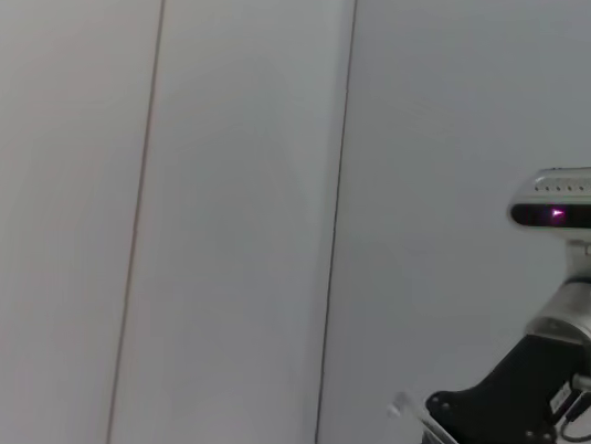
**Question:** How far apart are point (x=296, y=87) and point (x=503, y=90) in real space, point to point?
**Answer:** 0.262 metres

**Question:** How far apart are point (x=444, y=17) and point (x=444, y=279) in real space, point to point?
**Answer:** 0.349 metres

**Question:** How far apart are point (x=201, y=88) and point (x=503, y=131) in real space, point to point?
**Answer:** 0.399 metres

**Question:** What's the camera's distance to point (x=201, y=88)?
**Answer:** 0.643 metres

**Question:** Give me the range from the camera to point (x=503, y=90).
**Answer:** 0.844 metres

**Question:** Check whether the distance from the camera to point (x=296, y=87) exceeds 1 metre.
**Answer:** no

